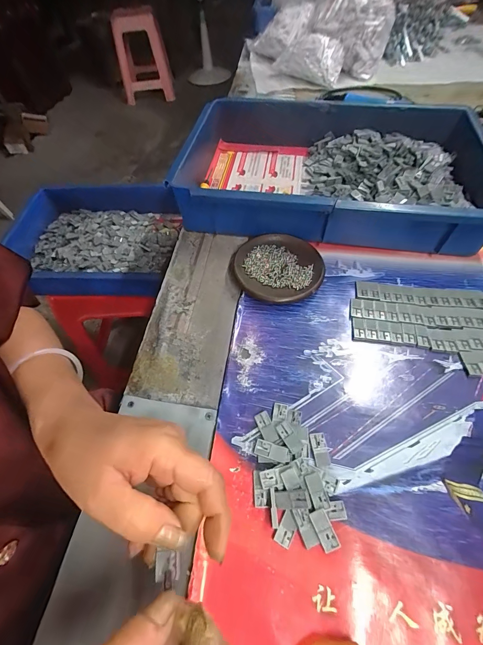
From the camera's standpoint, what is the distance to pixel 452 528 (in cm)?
24.2

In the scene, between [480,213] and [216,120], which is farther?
[216,120]

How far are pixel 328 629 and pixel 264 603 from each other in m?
0.046

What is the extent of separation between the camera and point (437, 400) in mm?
300

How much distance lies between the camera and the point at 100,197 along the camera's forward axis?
29.60 inches

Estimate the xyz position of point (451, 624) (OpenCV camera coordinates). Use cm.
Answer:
(14.7, 21.0, 21.2)

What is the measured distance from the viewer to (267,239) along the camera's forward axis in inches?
16.13

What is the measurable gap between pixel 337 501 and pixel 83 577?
7.91 inches

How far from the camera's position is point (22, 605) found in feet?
0.683

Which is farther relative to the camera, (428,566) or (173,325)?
(173,325)

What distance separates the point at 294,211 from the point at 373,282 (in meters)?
0.136

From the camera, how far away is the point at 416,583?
0.224 meters

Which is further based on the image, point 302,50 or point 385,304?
point 302,50

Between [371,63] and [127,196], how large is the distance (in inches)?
26.55

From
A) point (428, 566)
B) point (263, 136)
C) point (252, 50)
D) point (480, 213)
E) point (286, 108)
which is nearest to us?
point (428, 566)

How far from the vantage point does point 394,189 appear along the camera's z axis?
43.6cm

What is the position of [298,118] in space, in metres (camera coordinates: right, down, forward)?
(0.100, -0.354, 0.529)

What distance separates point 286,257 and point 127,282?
0.305 m

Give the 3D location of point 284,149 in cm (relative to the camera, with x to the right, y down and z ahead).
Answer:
(7.8, -31.4, 55.2)

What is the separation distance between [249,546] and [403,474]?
14.3 centimetres

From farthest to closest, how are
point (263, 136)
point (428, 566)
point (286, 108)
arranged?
point (263, 136) > point (286, 108) > point (428, 566)

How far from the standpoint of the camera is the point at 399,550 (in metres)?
0.235

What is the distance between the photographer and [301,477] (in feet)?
0.842
